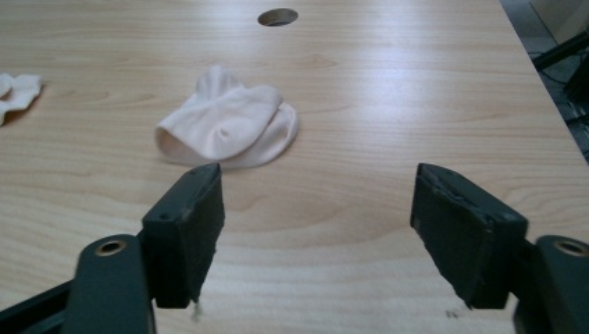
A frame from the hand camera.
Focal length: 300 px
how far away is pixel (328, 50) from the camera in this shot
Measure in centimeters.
30.6 cm.

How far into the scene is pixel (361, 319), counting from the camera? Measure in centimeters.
14.4 cm.

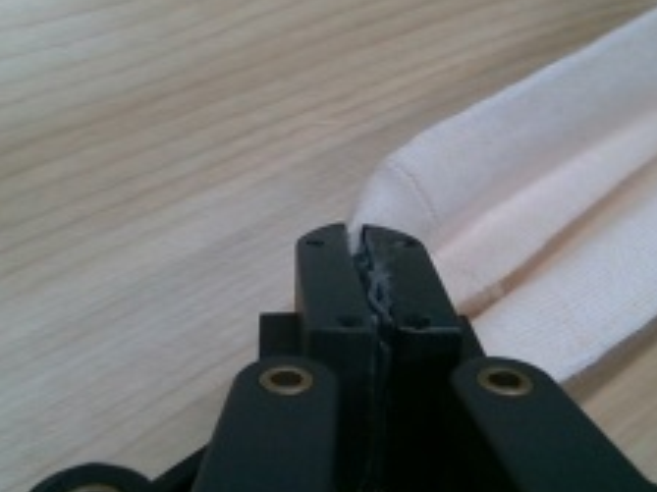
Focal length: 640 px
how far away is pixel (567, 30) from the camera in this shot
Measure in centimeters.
19.8 cm.

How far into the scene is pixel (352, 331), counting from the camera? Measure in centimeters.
8.0 cm.

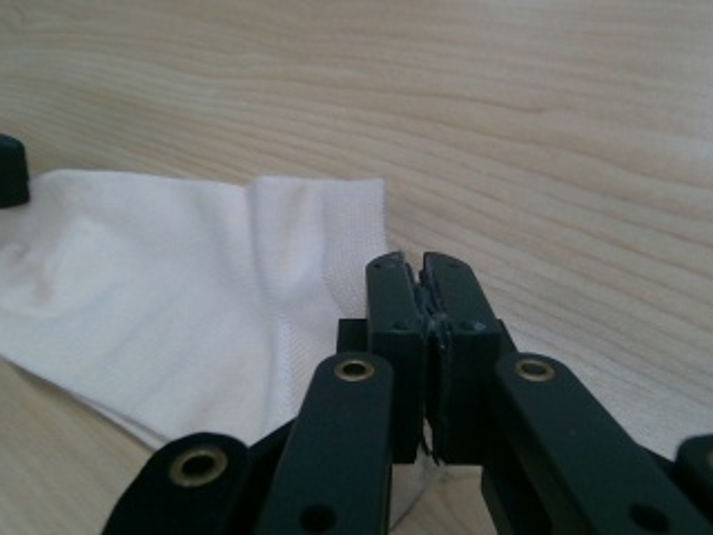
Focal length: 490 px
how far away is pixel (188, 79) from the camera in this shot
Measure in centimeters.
25.4 cm.

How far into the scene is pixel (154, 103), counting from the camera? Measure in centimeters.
25.0 cm.

